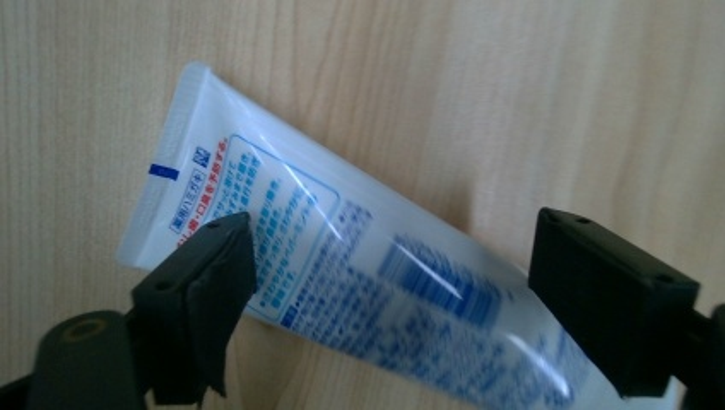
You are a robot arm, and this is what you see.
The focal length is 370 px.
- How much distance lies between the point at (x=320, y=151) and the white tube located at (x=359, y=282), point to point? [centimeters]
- About 3.9 centimeters.
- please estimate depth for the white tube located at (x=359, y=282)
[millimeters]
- The camera is 106 millimeters from the white tube located at (x=359, y=282).
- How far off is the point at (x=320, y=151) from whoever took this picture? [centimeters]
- It's roughly 10.1 centimeters from the lens.
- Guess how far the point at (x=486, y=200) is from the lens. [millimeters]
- Estimated at 124 millimeters.
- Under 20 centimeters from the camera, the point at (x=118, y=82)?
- yes
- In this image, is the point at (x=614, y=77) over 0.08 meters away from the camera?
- yes
